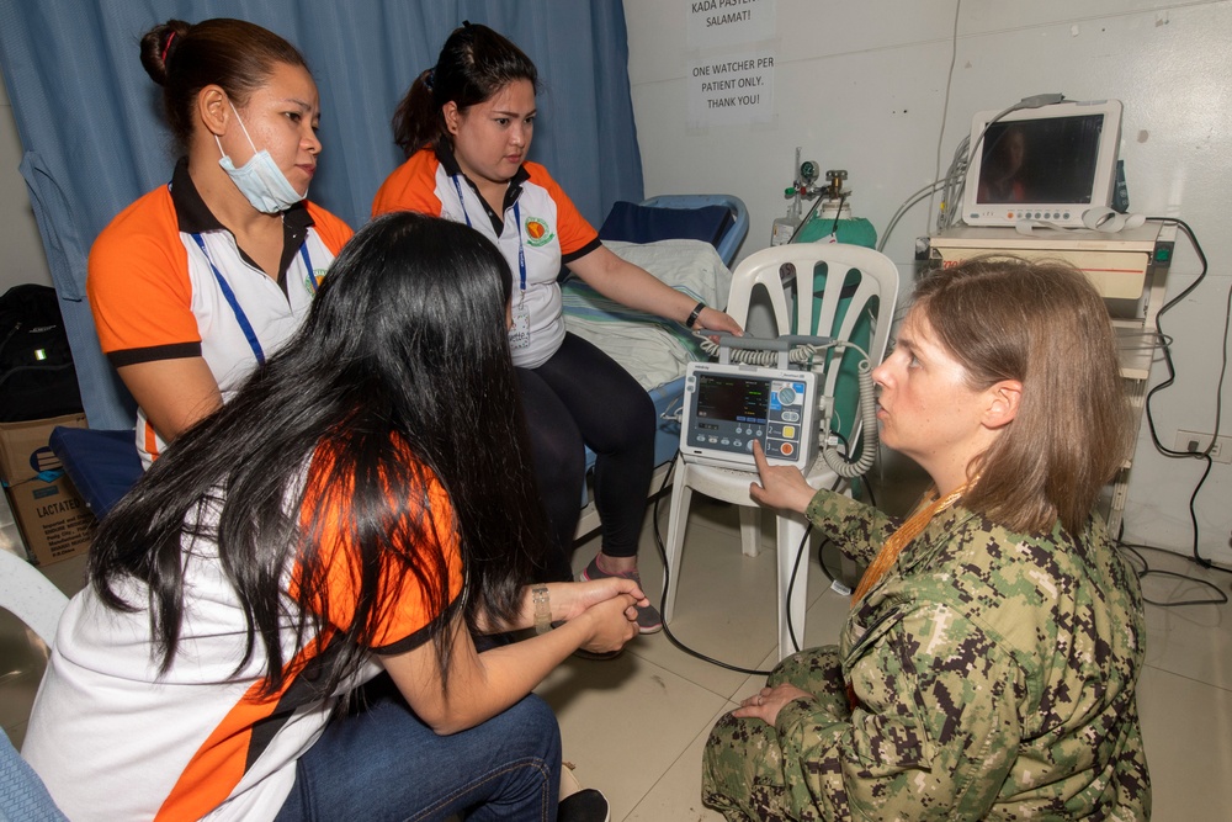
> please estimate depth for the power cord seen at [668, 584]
158.2 cm
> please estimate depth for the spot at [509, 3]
199.6 cm
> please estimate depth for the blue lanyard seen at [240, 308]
122.4 cm
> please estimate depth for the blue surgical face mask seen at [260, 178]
119.5 cm
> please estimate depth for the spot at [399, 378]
83.7 cm
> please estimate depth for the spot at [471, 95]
144.5 cm
